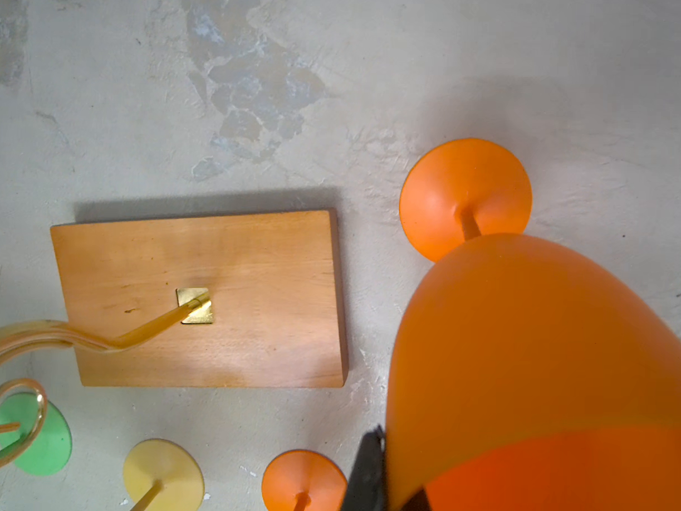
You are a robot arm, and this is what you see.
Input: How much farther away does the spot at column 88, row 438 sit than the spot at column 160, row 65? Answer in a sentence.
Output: The gap is 8.4 centimetres.
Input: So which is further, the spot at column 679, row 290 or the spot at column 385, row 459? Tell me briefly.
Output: The spot at column 679, row 290, I'd say.
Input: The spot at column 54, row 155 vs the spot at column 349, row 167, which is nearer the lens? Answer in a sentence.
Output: The spot at column 349, row 167 is the nearer one.
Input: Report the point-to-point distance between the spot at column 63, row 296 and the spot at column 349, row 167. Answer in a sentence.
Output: It comes to 26.1 centimetres.
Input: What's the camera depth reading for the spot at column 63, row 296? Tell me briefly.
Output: 33.9 centimetres, roughly.
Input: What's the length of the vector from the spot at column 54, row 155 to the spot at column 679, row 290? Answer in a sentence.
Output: It comes to 46.3 centimetres.
